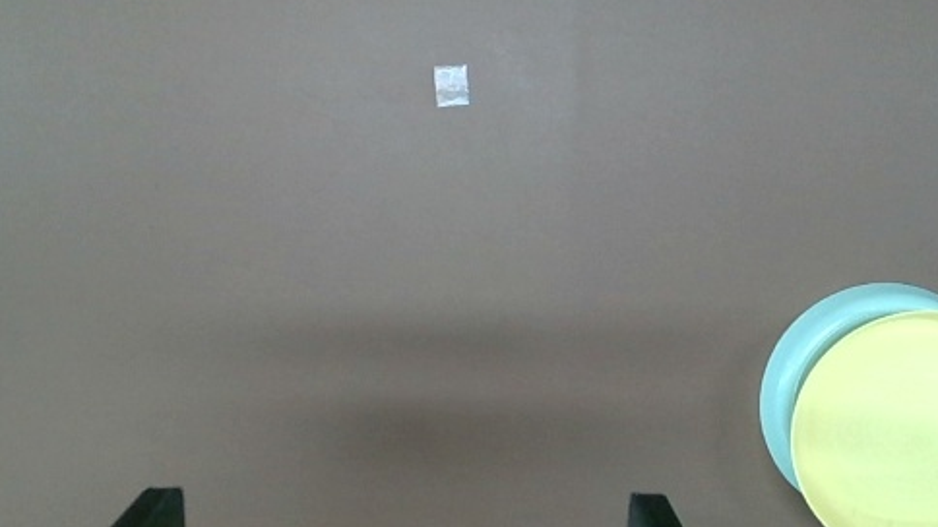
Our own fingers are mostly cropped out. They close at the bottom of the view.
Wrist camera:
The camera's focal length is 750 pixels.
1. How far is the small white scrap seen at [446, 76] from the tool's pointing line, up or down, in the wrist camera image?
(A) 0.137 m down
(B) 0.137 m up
B
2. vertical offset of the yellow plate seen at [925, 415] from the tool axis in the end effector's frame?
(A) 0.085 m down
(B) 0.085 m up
A
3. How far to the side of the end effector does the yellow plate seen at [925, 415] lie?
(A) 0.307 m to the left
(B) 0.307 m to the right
B
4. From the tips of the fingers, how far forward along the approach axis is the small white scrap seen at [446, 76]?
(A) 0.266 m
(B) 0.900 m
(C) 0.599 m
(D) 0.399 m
D
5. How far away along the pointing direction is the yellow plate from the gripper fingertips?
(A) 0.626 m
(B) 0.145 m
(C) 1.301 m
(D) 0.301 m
D
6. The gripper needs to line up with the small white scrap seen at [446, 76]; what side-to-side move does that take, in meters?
0.003 m to the right.
